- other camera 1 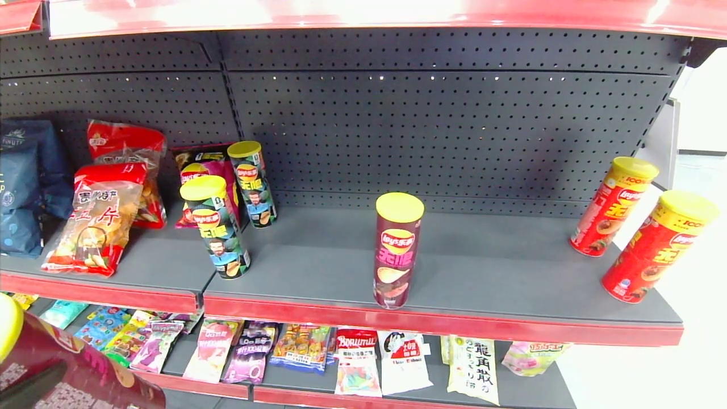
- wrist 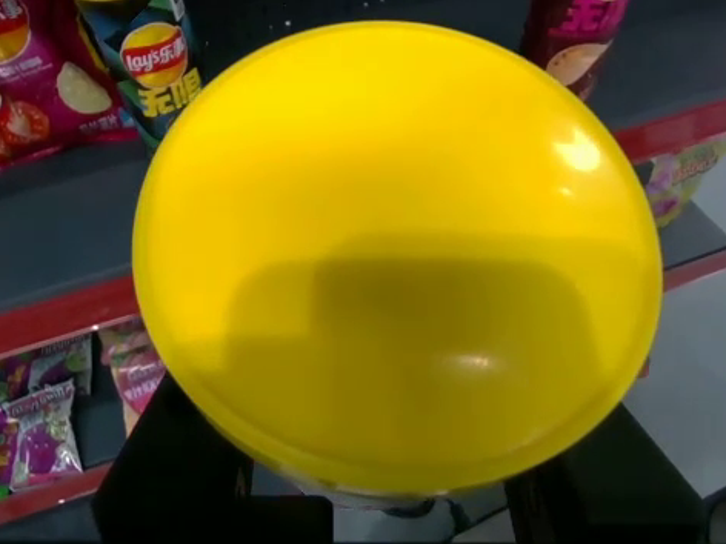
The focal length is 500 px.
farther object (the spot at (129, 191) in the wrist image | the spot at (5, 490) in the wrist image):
the spot at (5, 490) in the wrist image
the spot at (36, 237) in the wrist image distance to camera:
42.3 cm
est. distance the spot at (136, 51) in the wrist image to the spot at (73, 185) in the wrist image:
20.7 cm
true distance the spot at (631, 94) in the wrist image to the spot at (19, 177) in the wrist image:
60.8 cm
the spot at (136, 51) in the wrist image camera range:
31.1 cm
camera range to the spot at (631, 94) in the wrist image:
50.5 cm
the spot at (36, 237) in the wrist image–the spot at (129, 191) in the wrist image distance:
9.0 cm
